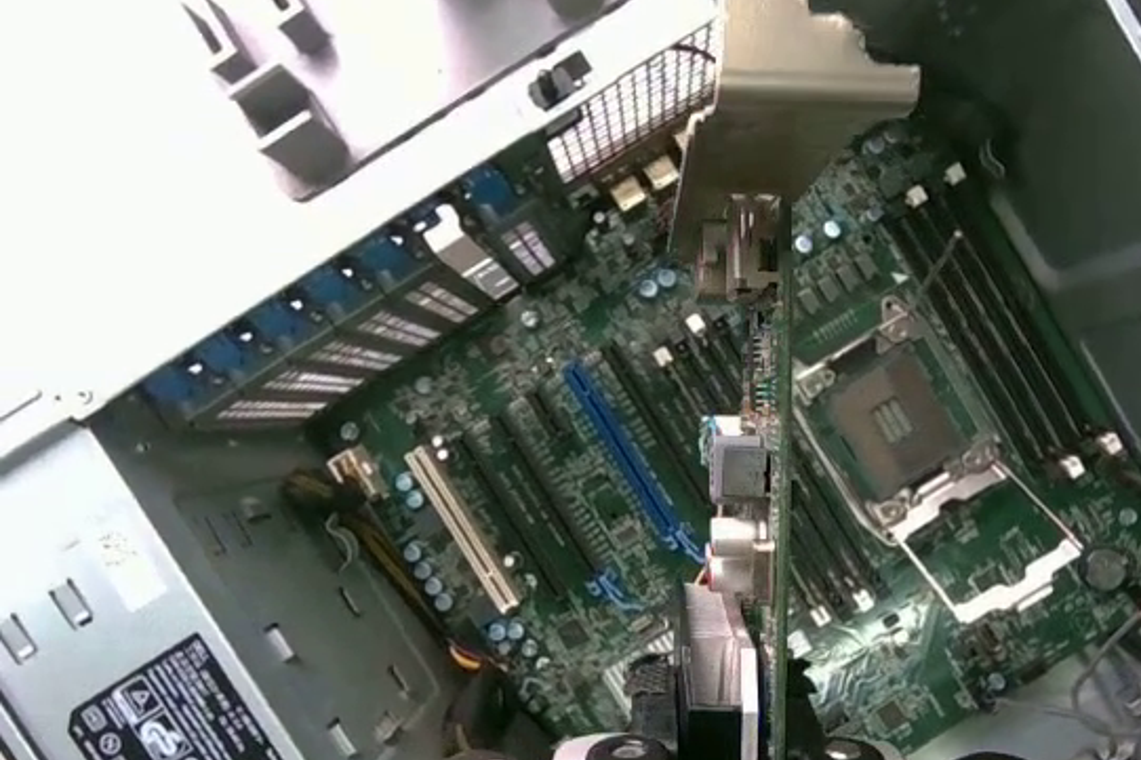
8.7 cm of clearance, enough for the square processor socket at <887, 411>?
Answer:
yes
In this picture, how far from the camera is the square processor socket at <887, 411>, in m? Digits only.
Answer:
0.392
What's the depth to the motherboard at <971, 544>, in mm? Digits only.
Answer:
396
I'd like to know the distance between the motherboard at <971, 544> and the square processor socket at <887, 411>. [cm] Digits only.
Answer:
7.6
